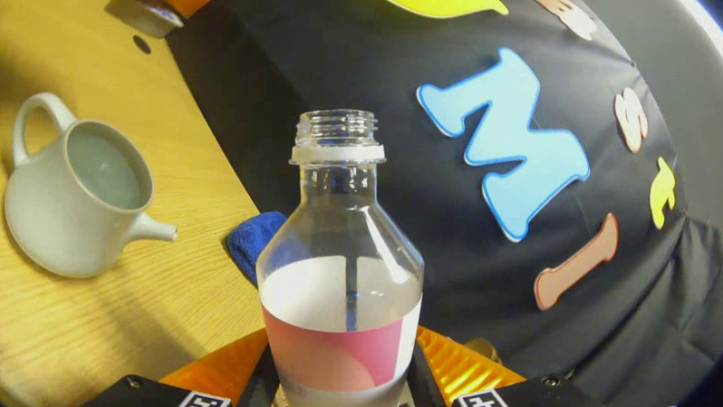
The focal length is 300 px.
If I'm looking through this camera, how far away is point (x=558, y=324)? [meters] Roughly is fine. 0.51 meters
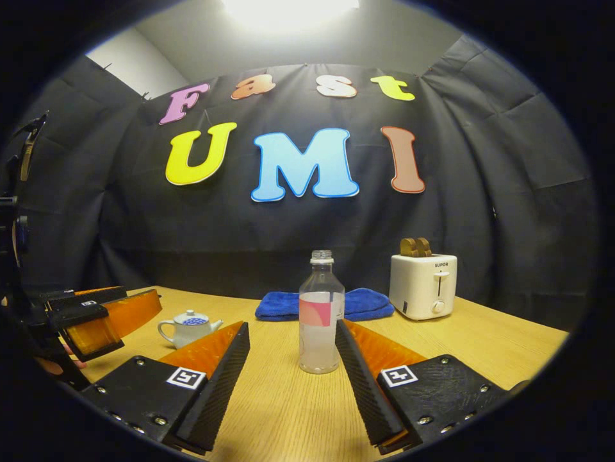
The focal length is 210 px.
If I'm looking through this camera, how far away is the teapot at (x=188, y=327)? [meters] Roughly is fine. 0.22 meters
